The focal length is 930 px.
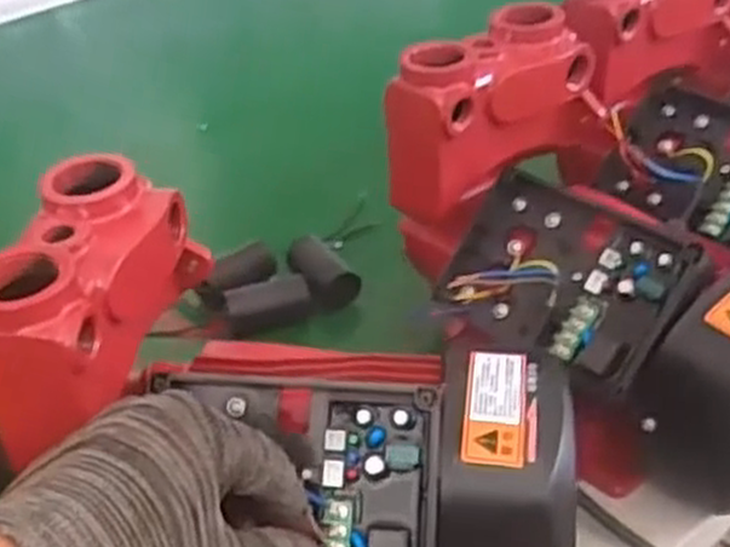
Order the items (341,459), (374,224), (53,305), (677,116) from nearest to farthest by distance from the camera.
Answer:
(53,305)
(341,459)
(677,116)
(374,224)

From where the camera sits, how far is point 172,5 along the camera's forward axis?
9.066ft

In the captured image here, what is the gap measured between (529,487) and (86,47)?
263.3cm

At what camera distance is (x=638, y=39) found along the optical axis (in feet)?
1.94

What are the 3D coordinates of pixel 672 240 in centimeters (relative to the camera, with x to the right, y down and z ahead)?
(14.8, -1.6, 45.3)

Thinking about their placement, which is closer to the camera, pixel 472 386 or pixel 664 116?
pixel 472 386

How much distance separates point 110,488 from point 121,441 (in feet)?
0.07

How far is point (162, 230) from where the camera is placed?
403 mm

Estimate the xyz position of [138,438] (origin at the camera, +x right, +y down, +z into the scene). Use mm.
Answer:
(-75, 55, 305)

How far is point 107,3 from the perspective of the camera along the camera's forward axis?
8.918 ft

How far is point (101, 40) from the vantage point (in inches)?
107.80

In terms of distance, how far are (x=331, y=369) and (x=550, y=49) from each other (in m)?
0.23

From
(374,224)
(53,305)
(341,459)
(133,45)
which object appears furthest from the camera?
(133,45)

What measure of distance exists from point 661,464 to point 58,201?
1.055 ft

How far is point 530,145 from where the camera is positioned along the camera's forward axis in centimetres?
54.9

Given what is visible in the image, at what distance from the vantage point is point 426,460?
37.4 centimetres

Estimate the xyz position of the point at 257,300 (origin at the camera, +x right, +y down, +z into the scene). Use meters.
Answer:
(-0.073, 0.018, 0.623)

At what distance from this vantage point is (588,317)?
1.536ft

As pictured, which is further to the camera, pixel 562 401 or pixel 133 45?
pixel 133 45

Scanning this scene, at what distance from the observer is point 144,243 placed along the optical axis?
0.39m

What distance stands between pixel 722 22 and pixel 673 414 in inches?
12.23

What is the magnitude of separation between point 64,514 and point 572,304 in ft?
0.94

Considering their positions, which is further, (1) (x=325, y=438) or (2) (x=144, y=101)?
(2) (x=144, y=101)
